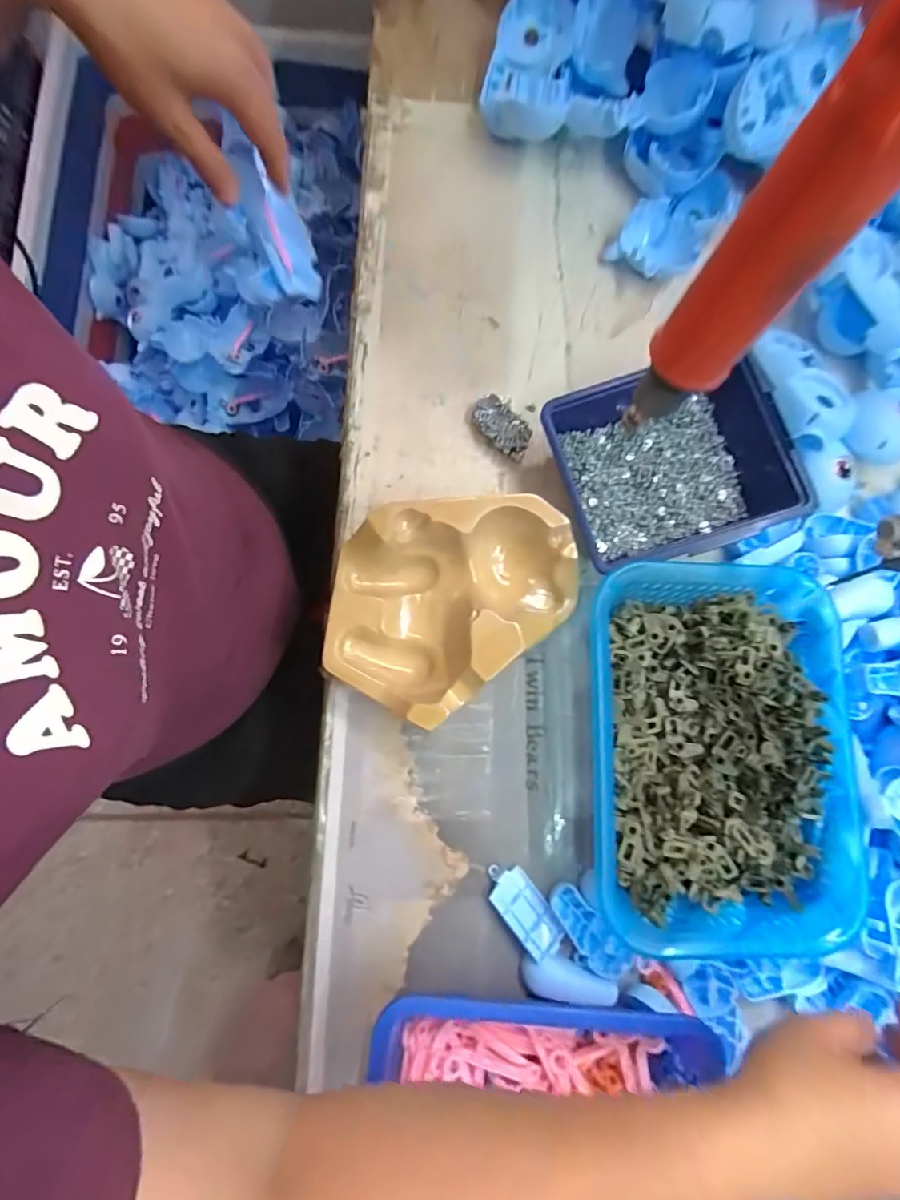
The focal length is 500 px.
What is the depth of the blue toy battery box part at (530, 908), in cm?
36.2
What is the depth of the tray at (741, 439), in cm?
39.3
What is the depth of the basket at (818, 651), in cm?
36.5
